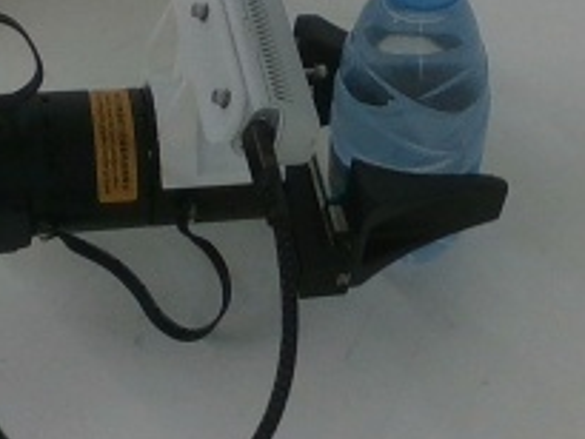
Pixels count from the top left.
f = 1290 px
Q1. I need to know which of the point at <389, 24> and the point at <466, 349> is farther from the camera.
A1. point at <466, 349>

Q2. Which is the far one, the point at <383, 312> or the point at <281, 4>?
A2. point at <383, 312>

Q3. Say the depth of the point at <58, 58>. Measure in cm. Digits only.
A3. 64.6

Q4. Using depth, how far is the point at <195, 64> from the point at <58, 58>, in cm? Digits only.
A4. 21.6

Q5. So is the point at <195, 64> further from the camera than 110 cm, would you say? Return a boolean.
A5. False

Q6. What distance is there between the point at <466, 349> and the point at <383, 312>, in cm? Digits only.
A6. 3.9

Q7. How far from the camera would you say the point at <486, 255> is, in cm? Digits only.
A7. 58.4

